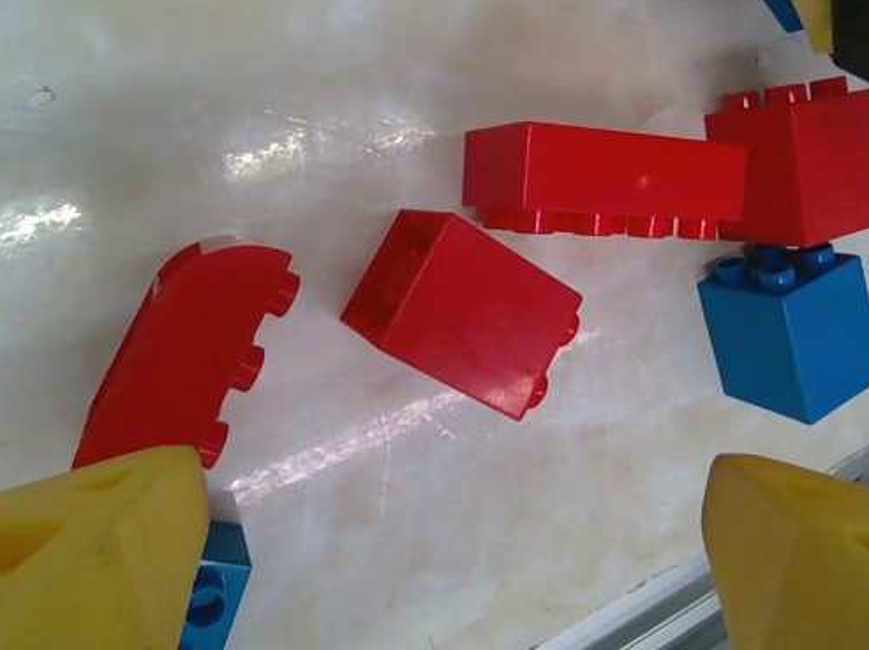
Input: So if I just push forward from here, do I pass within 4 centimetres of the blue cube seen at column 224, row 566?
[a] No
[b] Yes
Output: a
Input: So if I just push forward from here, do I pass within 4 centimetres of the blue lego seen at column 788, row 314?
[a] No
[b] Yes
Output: a
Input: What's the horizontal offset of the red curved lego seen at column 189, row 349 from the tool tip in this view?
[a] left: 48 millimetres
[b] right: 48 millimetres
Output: a
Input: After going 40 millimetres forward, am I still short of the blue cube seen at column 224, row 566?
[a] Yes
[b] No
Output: b
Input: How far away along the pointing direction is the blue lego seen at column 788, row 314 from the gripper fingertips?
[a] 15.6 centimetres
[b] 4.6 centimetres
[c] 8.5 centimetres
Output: c
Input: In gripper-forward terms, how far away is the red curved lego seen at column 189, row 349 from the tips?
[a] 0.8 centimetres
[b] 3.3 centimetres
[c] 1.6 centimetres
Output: b
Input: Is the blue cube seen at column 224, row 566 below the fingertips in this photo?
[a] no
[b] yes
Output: b
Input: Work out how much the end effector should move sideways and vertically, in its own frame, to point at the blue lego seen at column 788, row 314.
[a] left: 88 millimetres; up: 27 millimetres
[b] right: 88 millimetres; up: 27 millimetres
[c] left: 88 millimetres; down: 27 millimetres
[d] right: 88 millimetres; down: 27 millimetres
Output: d
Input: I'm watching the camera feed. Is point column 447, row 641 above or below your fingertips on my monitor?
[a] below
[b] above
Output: a
